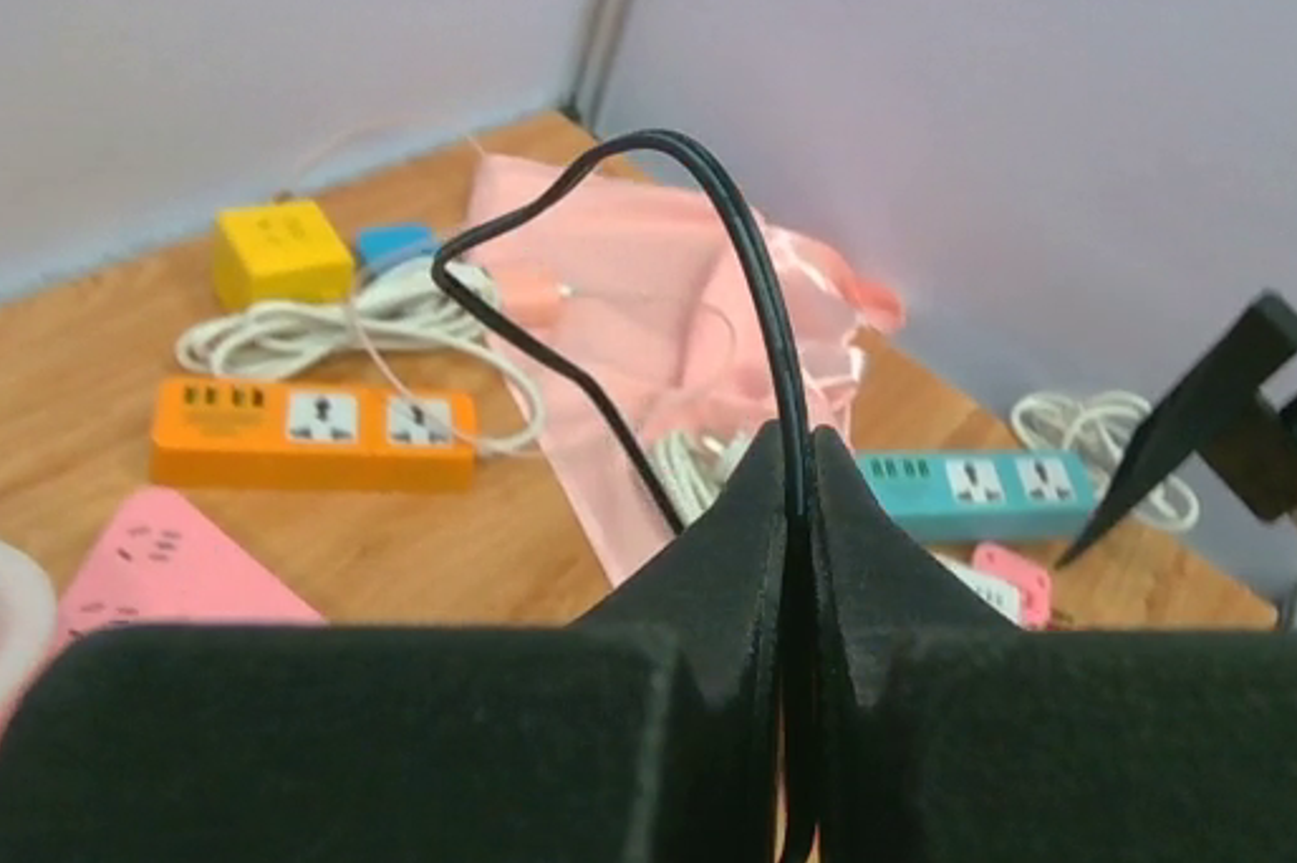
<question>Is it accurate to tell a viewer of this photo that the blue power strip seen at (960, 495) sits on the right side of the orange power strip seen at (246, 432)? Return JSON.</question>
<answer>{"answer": "yes"}</answer>
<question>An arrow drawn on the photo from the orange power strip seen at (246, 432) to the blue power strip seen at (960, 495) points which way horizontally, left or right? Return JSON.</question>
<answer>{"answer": "right"}</answer>
